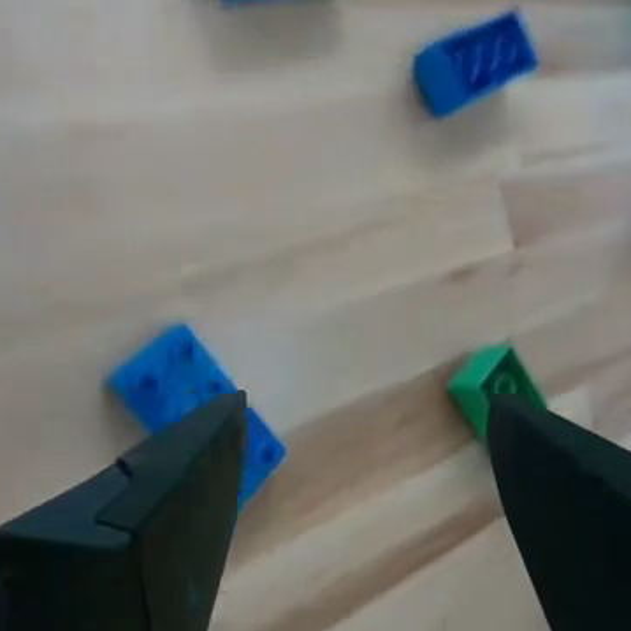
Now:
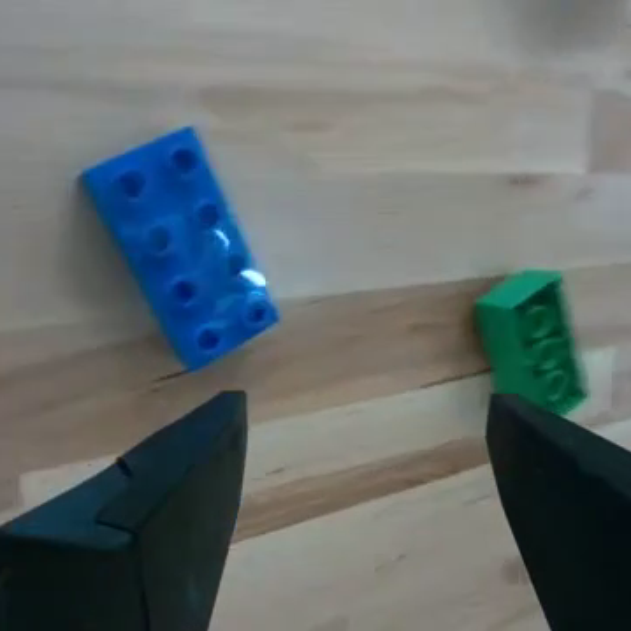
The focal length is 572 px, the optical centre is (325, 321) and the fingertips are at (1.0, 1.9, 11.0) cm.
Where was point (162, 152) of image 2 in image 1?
[167, 349]
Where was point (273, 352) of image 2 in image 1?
[288, 479]
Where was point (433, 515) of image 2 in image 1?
[458, 582]
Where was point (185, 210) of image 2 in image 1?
[193, 389]
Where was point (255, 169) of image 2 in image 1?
[239, 333]
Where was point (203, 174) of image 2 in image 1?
[202, 359]
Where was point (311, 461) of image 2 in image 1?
[344, 559]
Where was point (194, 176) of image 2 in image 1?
[196, 362]
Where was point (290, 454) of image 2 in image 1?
[325, 558]
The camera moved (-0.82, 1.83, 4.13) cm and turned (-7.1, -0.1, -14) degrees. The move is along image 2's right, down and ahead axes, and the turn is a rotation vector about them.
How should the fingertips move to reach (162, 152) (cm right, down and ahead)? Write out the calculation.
In image 1: (167, 349)
Lens distortion: small
Without the rotation = (167, 349) rotated by (7.1, 0.1, 14) degrees = (174, 240)
Disparity in y = 240 − 152 = 88 px
Pixels from centre = 240 − 321 = -81 px
Depth = (focal length × move down − pixels from centre × move ahead) / disparity = (572 × 1.83 − (-81) × 4.13) / 88 = (1046.76 − (-334.53)) / 88 = 1381.29 / 88 = 15.7 cm
Right of the camera = (x − centre x) × depth / focal length = (162 − 325) × 15.7 / 572 = -4.5 cm
Down from the camera = (y − centre y) × depth / focal length = (152 − 321) × 15.7 / 572 = -4.6 cm
From the fingertips = (right, down, depth) − fingertips = (-4.5, -4.6, 15.7) − (1.0, 1.9, 11.0) = (-5.5, -6.5, 4.7) cm
Between the fingers? no
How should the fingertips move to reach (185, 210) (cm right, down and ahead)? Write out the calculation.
In image 1: (193, 389)
Lens distortion: small
Without the rotation = (193, 389) rotated by (7.1, 0.1, 14) degrees = (191, 285)
Disparity in y = 285 − 210 = 75 px
Pixels from centre = 285 − 321 = -36 px
Depth = (focal length × move down − pixels from centre × move ahead) / disparity = (572 × 1.83 − (-36) × 4.13) / 75 = (1046.76 − (-148.68)) / 75 = 1195.44 / 75 = 15.9 cm
Right of the camera = (x − centre x) × depth / focal length = (185 − 325) × 15.9 / 572 = -3.9 cm
Down from the camera = (y − centre y) × depth / focal length = (210 − 321) × 15.9 / 572 = -3.1 cm
From the fingertips = (right, down, depth) − fingertips = (-3.9, -3.1, 15.9) − (1.0, 1.9, 11.0) = (-4.9, -5.0, 4.9) cm
Between the fingers? no
